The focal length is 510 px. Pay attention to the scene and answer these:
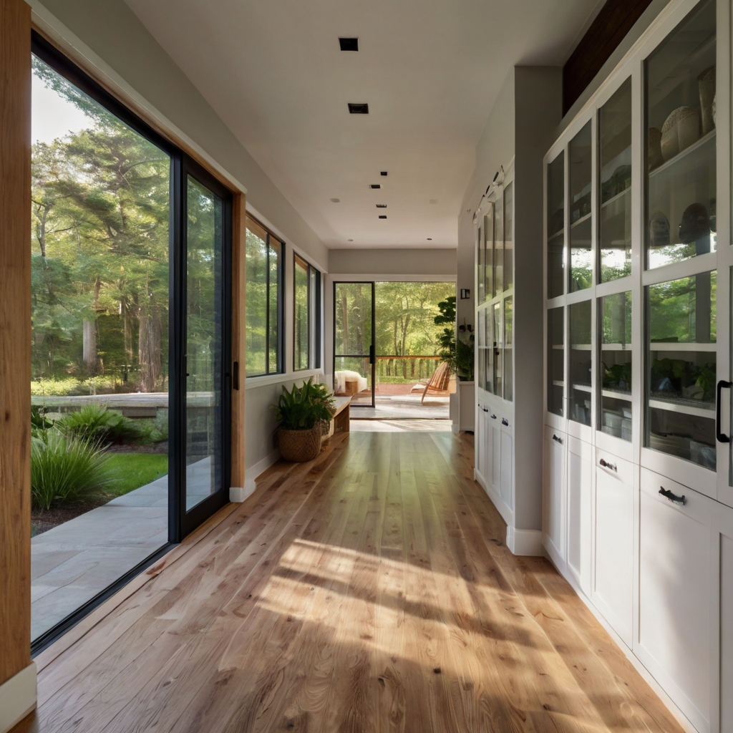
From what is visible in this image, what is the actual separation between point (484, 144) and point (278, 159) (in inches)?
70.3

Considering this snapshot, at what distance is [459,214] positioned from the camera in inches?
245

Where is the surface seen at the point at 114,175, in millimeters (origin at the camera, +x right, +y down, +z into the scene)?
(-1725, -1304, 3486)

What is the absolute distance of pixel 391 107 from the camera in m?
3.44

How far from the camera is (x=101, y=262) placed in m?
3.60

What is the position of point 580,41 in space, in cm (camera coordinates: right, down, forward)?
(110, -166, 261)

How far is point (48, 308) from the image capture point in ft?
10.2

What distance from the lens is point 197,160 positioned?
3.23 meters

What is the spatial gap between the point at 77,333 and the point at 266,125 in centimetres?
198

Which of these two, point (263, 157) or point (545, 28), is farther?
point (263, 157)

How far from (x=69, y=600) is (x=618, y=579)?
2.31 metres

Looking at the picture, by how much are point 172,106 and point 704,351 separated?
110 inches

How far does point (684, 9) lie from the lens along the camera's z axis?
1444mm

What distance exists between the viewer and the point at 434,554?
2844 mm

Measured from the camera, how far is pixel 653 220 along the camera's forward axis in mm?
1666

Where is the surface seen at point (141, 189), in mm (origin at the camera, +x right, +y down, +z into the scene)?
(-1603, -1262, 3633)

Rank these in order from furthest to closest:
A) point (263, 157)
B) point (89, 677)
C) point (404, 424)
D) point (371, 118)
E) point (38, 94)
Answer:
1. point (404, 424)
2. point (263, 157)
3. point (371, 118)
4. point (38, 94)
5. point (89, 677)

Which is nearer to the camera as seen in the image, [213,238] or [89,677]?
[89,677]

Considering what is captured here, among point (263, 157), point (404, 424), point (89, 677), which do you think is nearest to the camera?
point (89, 677)

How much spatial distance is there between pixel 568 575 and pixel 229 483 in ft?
8.07

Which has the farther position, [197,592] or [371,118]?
[371,118]

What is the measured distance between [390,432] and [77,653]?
216 inches

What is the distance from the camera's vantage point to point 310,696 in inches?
64.3
